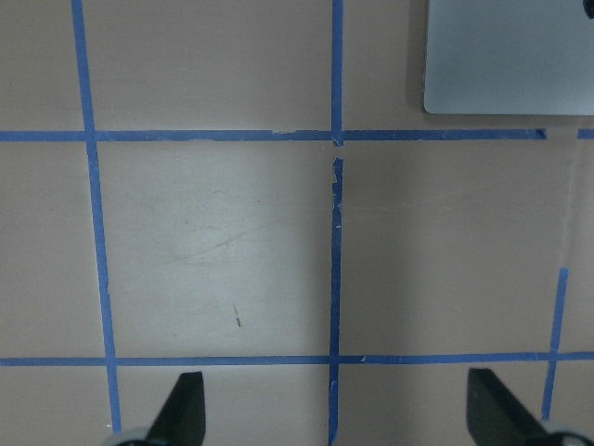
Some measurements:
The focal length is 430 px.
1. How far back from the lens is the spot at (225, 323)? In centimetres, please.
Roughly 46.4 centimetres from the viewpoint.
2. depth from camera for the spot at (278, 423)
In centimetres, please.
Roughly 48.9 centimetres.
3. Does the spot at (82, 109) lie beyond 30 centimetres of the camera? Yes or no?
Yes
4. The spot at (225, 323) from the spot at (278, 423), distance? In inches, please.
About 5.3 inches apart.
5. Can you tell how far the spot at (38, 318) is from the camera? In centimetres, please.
Depth: 46.0 centimetres.
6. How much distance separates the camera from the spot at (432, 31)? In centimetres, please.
About 40.1 centimetres from the camera.
